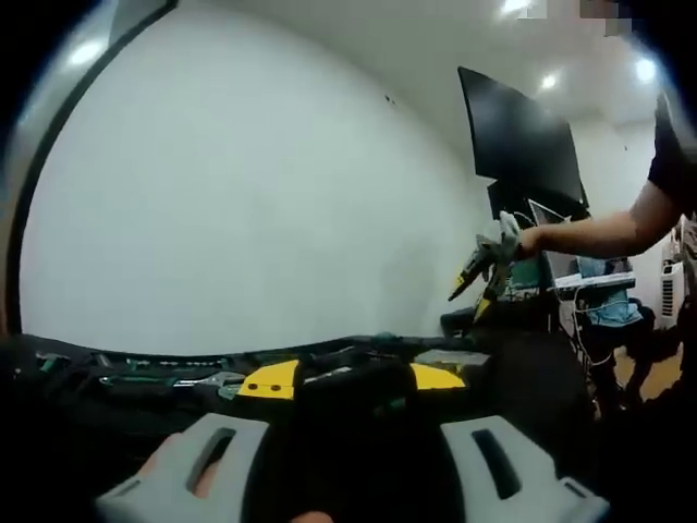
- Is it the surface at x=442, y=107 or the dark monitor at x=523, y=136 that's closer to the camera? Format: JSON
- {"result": "dark monitor at x=523, y=136"}
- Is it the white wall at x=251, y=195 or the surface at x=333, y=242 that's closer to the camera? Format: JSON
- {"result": "white wall at x=251, y=195"}
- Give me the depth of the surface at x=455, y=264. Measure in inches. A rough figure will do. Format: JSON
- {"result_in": 62}
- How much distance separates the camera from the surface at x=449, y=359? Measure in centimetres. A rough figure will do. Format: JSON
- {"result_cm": 31}
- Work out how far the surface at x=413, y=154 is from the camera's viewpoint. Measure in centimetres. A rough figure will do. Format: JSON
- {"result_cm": 141}
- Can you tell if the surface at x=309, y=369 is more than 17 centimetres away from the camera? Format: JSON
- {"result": true}
